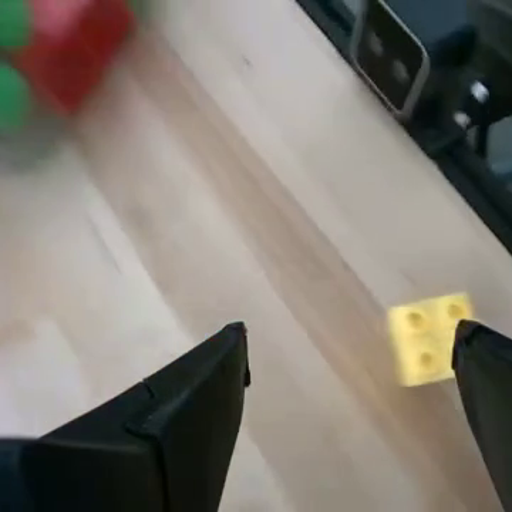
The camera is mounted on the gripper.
How far forward is the yellow brick located at [423, 320], measured from the fingertips along where the gripper points, in cm? 7.7 cm
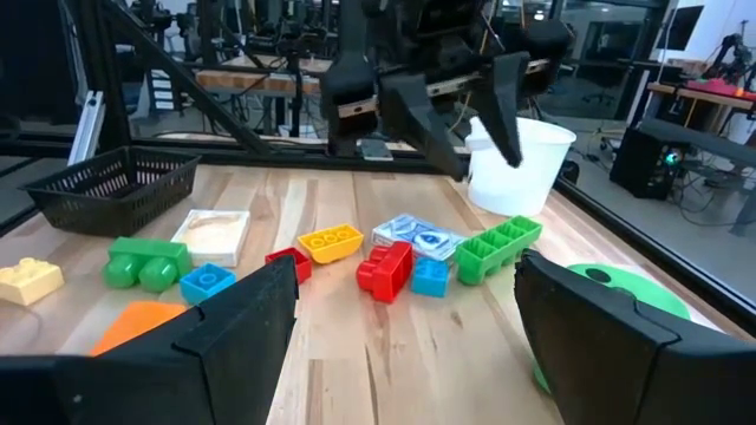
How far forward is the yellow brick located at [30, 279], measured from the fingertips along where the gripper points, in cm? 17.3 cm
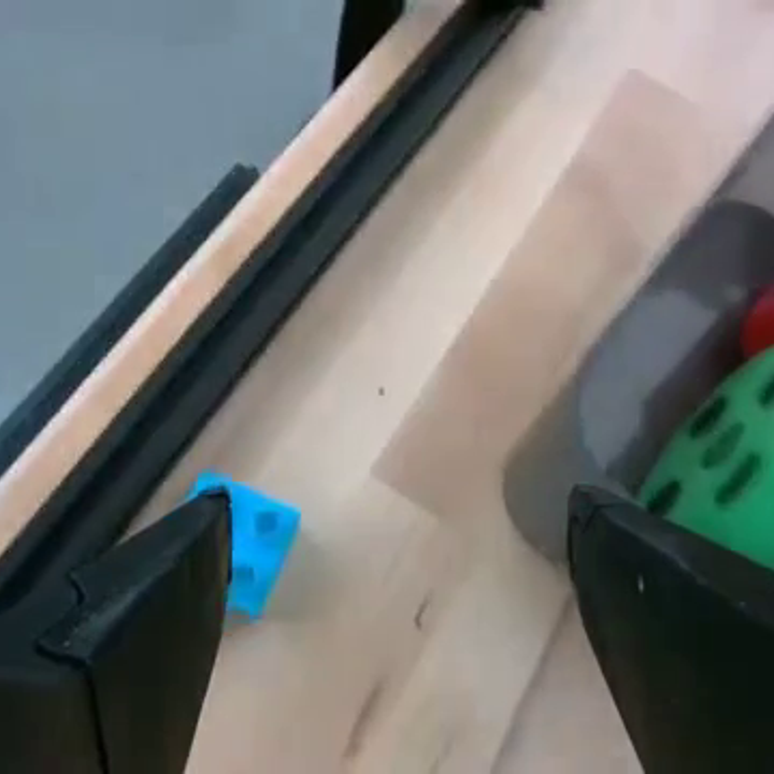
How far forward is the blue brick located at [265, 519], measured from the fingertips along where the gripper points, in cm? 7.9 cm
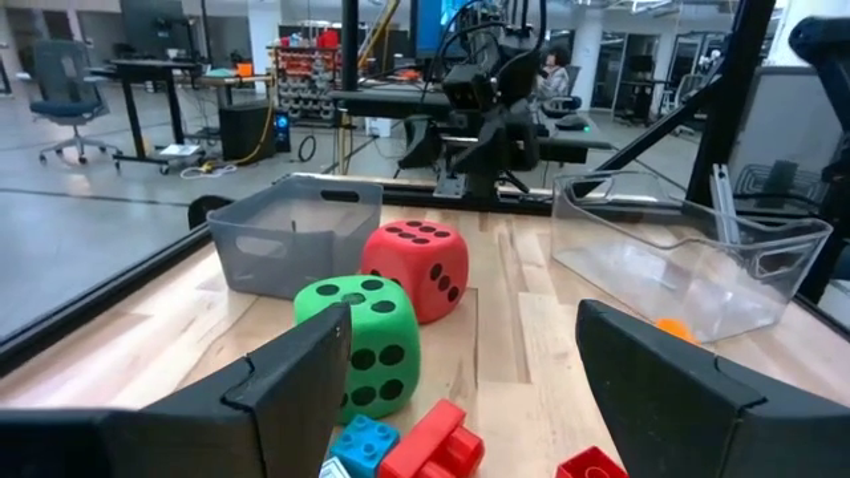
How far forward is the blue brick located at [367, 440], measured from the fingertips along where the gripper points, in cm? 11.0 cm
